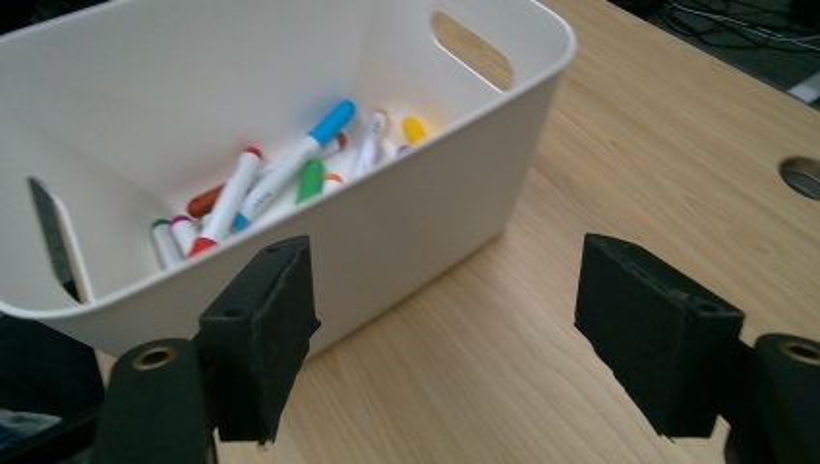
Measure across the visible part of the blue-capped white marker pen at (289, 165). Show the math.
True size ≈ 13.7 cm
Endpoints: (235, 224), (351, 101)
Apparent size = √((351 − 235)² + (224 − 101)²) = 169 px
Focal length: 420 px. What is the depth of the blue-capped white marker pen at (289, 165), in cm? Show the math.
Depth = focal length × true size ÷ apparent size = 420 × 13.7 ÷ 169 = 34.0 cm
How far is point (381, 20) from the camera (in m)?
0.307
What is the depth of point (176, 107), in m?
0.271
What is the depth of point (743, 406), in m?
0.065
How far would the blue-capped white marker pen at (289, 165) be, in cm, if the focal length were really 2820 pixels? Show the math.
Depth = focal length × true size ÷ apparent size = 2820 × 13.7 ÷ 169 = 228.6 cm
